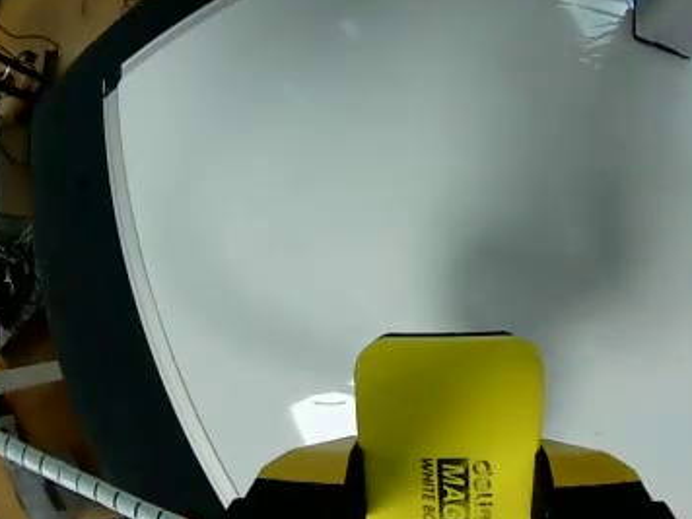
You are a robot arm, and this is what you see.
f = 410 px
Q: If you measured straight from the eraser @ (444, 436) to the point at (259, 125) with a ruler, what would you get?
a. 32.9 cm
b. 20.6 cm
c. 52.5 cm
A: b.
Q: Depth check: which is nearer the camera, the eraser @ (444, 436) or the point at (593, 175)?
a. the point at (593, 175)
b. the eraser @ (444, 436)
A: b.
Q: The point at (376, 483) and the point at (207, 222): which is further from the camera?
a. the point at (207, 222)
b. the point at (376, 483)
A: a.
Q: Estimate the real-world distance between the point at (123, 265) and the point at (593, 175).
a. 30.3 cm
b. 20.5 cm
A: a.
